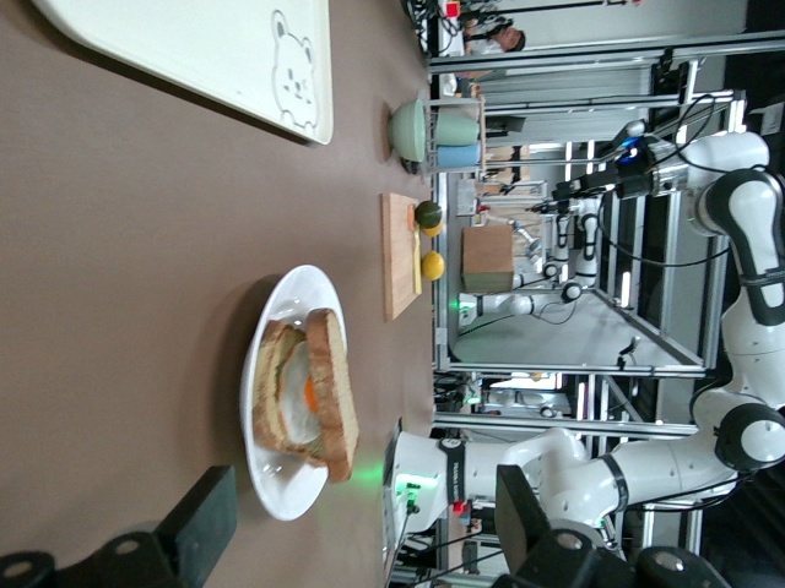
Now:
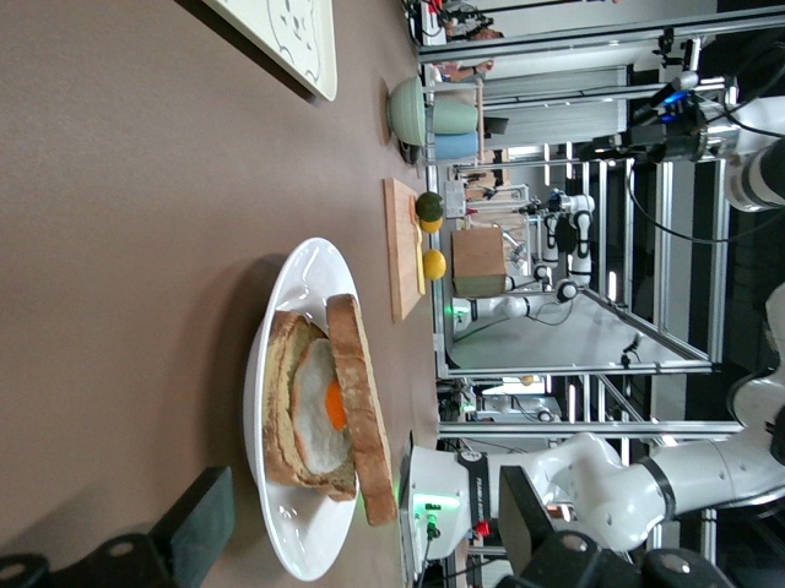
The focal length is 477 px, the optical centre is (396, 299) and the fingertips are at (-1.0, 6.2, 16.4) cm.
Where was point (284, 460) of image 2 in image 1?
[269, 431]
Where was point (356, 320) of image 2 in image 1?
[328, 330]
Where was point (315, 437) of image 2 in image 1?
[295, 416]
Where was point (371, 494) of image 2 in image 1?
[331, 460]
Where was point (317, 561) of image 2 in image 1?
[293, 507]
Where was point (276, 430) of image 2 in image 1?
[264, 409]
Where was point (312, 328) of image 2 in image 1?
[297, 334]
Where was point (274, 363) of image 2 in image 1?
[264, 360]
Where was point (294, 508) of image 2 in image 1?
[277, 468]
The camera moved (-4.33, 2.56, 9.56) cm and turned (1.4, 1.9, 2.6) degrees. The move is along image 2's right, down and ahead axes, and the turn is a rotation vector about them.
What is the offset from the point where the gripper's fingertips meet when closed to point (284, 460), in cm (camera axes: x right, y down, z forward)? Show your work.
In image 1: (269, 431)
Lens distortion: small
Without the rotation = (269, 431) rotated by (-1.4, -1.9, -2.6) degrees = (257, 451)
Disparity in x = 257 - 284 = -27 px
Pixels from centre = 257 - 396 = -139 px
Depth = (focal length · move right - pixels from centre · move ahead) / disparity = (477 · (-4.33) - (-139) · 9.56) / (-27) = (-2065.41 - (-1328.84)) / (-27) = -736.57 / (-27) = 27.3 cm
Right of the camera ≈ -6.5 cm
Down from the camera ≈ 9.4 cm
From the fingertips = (right, down, depth) - fingertips = (-6.5, 9.4, 27.3) - (-1.0, 6.2, 16.4) = (-5.5, 3.2, 10.9) cm
If I closed now, would that point be between the fingertips? no
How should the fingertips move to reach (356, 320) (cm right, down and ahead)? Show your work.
In image 1: (328, 330)
Lens distortion: small
Without the rotation = (328, 330) rotated by (-1.4, -1.9, -2.6) degrees = (313, 345)
Disparity in x = 313 - 356 = -43 px
Pixels from centre = 313 - 396 = -83 px
Depth = (focal length · move right - pixels from centre · move ahead) / disparity = (477 · (-4.33) - (-83) · 9.56) / (-43) = (-2065.41 - (-793.48)) / (-43) = -1271.93 / (-43) = 29.6 cm
Right of the camera = (x - centre x) · depth / focal length = (356 - 396) · 29.6 / 477 = -2.5 cm
Down from the camera = (y - centre y) · depth / focal length = (320 - 299) · 29.6 / 477 = 1.3 cm
From the fingertips = (right, down, depth) - fingertips = (-2.5, 1.3, 29.6) - (-1.0, 6.2, 16.4) = (-1.5, -4.9, 13.2) cm
If I closed now, would that point be between the fingertips? no
